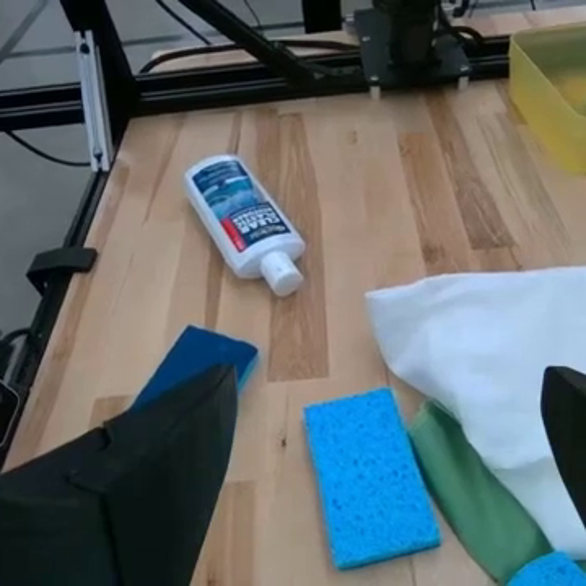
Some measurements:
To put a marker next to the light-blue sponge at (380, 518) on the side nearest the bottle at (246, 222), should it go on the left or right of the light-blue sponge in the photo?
left
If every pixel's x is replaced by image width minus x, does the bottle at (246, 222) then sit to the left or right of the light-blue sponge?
right
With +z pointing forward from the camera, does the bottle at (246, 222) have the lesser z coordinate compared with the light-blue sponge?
no
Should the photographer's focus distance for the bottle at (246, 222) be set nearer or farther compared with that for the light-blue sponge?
farther
